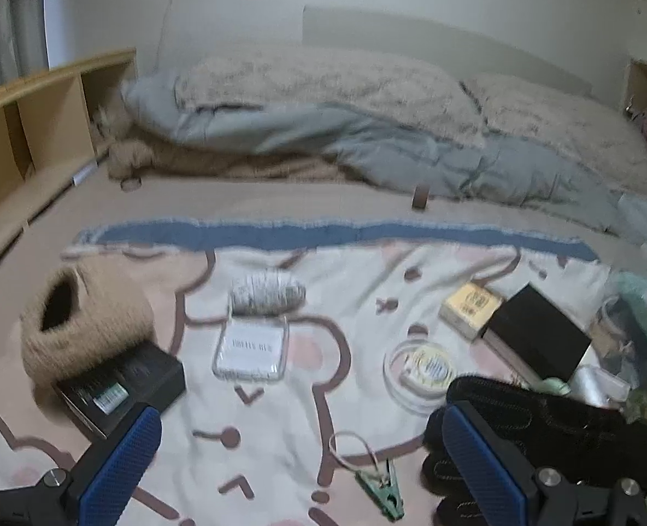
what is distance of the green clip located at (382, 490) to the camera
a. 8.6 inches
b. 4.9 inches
a
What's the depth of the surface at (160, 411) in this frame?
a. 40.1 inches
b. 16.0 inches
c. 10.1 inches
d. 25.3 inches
c
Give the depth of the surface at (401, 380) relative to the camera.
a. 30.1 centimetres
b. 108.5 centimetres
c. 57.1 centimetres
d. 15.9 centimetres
a
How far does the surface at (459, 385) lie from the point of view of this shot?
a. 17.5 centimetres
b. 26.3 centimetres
b
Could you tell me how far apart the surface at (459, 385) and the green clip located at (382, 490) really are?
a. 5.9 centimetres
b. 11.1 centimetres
b
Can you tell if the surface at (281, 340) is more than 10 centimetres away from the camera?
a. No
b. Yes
b
